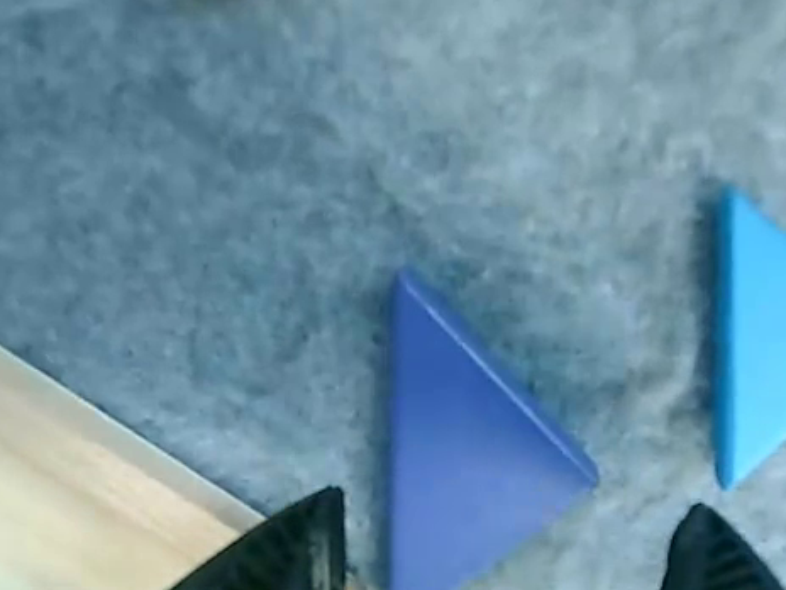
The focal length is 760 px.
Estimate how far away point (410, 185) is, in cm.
11.9
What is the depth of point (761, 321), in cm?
11.6
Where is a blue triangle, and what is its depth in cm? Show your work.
Location: (487, 472)
Edge pixels: (392, 450), (586, 454)
Span in the image = √((586 − 392)² + (454 − 450)²) = 194 px
Real span ≈ 3.2 cm
Distance from the camera = focal length × real span ÷ span in the image = 760 × 3.2 ÷ 194 = 12.5 cm
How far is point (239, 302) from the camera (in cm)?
12.6
